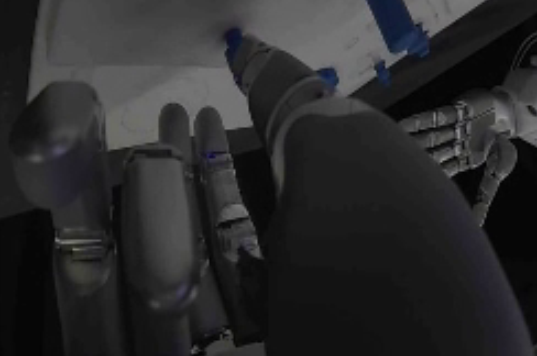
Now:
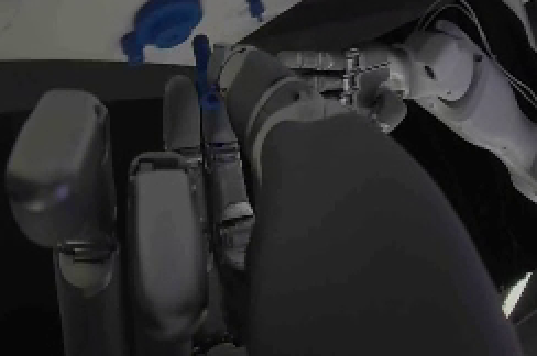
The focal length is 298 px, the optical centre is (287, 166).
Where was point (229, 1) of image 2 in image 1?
[359, 69]
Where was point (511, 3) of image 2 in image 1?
out of view
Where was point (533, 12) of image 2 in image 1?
out of view
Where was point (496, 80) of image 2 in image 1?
out of view
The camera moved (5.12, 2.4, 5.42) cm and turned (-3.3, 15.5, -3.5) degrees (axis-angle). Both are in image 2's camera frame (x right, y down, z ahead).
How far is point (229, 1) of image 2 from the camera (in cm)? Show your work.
Same point in image 1: (359, 69)
Lens distortion: too large to triangulate
Depth by eye ≈ 26.6 cm
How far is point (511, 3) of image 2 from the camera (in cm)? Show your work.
Same point in image 1: out of view, so can't triangulate
Depth by eye ≈ 114.7 cm
